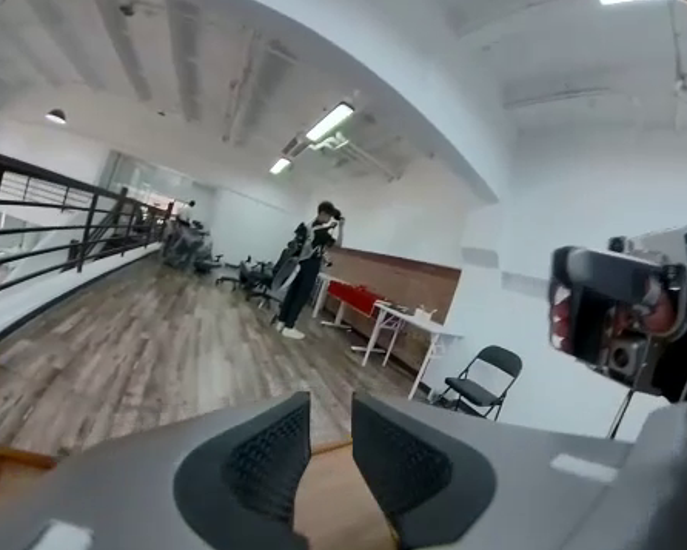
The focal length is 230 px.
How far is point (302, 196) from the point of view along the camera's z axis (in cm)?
582.9

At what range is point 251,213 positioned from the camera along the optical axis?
5.342m

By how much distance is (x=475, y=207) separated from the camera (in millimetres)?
2229

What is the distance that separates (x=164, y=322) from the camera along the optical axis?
5.712 ft

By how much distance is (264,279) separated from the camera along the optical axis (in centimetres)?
359.3

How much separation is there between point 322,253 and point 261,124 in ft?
11.772

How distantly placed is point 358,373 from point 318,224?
5.813 feet

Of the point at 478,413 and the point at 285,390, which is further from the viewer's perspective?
the point at 478,413

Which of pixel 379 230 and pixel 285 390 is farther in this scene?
pixel 379 230

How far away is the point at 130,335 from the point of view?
1318 millimetres

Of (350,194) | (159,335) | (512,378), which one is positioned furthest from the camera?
(350,194)

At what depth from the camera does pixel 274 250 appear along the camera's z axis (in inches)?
218.65

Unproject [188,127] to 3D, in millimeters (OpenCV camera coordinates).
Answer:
(-3882, -3821, 4658)

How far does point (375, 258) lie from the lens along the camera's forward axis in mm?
3847

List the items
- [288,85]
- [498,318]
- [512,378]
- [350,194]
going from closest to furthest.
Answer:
[512,378] < [498,318] < [288,85] < [350,194]

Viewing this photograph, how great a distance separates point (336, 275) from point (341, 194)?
1.830 meters

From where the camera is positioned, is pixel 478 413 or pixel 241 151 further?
pixel 241 151

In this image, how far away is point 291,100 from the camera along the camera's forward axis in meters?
3.295

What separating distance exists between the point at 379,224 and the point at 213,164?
14.932 ft

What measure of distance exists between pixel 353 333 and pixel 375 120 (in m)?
3.305

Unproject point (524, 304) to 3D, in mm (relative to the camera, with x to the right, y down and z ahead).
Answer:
(1696, 263, 1878)

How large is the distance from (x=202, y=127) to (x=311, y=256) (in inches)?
208.05

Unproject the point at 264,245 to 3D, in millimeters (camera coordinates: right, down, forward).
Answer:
(-1934, -727, 5472)
